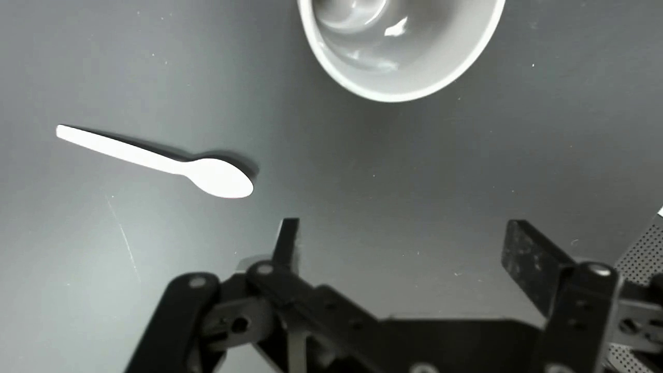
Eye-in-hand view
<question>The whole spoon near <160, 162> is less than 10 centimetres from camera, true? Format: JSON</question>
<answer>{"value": false}</answer>
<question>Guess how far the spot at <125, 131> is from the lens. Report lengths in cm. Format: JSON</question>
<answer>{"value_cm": 28.8}</answer>
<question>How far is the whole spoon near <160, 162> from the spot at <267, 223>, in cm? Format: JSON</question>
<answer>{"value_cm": 10.4}</answer>
